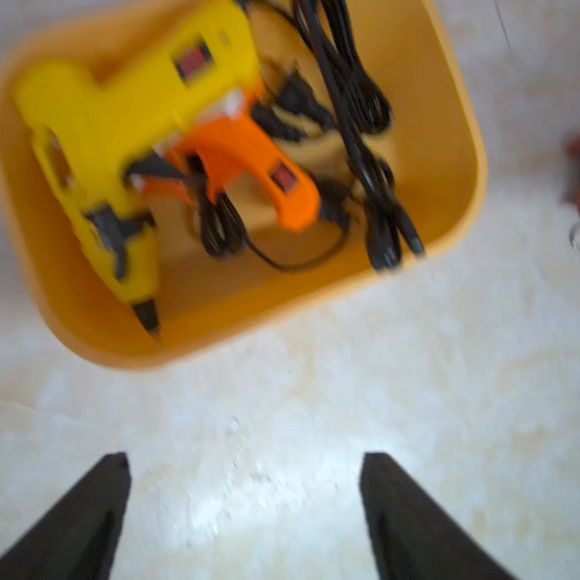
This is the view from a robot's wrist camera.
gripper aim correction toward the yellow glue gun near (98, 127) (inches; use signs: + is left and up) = [+2.5, +3.2]
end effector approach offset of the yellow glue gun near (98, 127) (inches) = 3.8
